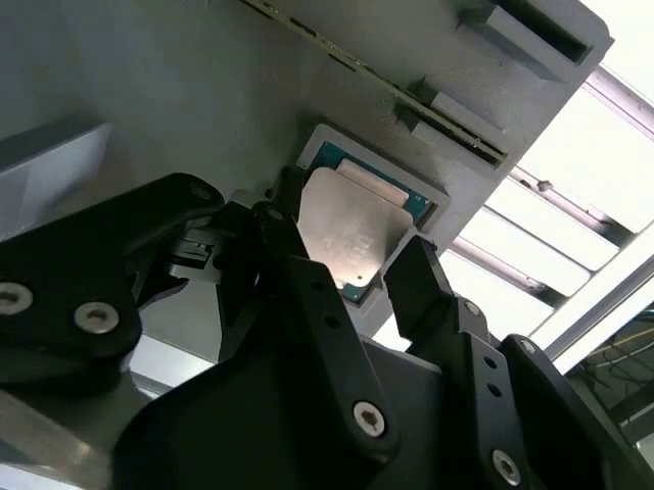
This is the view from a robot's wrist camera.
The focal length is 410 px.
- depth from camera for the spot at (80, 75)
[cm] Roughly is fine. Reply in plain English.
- Seen from the camera, the spot at (80, 75) lies at a depth of 14 centimetres.
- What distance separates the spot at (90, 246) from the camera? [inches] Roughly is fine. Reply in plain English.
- The estimated depth of the spot at (90, 246) from the camera is 3 inches.
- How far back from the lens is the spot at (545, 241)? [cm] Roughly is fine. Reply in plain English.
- The range from the camera to the spot at (545, 241) is 18 centimetres.
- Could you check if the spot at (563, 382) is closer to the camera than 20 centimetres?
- Yes
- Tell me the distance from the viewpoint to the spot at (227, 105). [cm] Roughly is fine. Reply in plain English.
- The spot at (227, 105) has a depth from the camera of 15 centimetres.
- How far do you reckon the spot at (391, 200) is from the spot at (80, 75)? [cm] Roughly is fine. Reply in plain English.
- In the real scene, the spot at (391, 200) and the spot at (80, 75) are separated by 12 centimetres, point to point.
